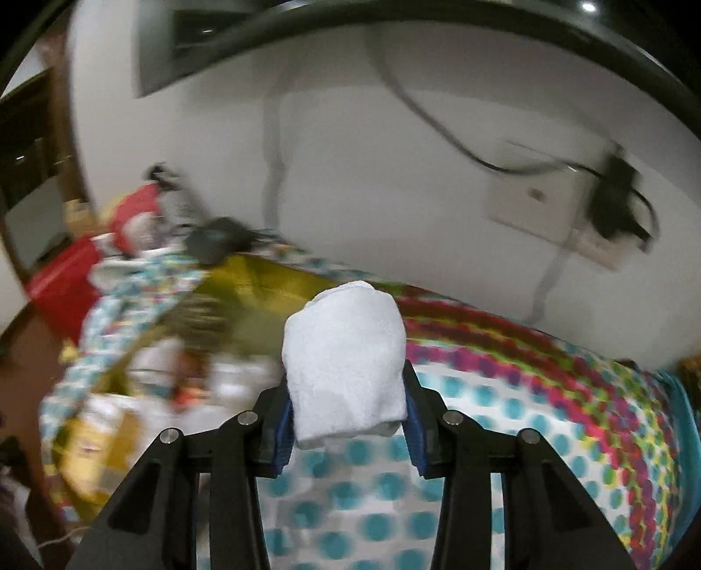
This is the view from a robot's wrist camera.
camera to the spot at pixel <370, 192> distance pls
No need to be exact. approx. 30 centimetres
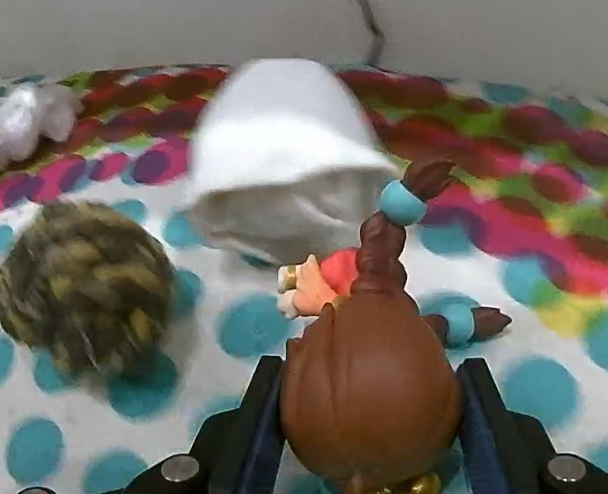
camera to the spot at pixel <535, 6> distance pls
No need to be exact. approx. 20 centimetres
